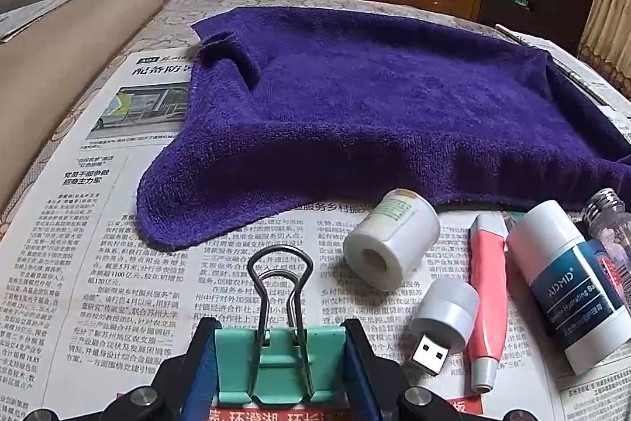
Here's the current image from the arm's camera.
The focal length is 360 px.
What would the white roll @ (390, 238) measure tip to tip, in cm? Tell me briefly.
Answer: Around 4.1 cm, longest side.
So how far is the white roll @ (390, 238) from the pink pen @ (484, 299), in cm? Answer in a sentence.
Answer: My estimate is 4.9 cm.
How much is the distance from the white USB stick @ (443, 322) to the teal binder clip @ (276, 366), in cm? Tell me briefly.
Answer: About 5.8 cm.
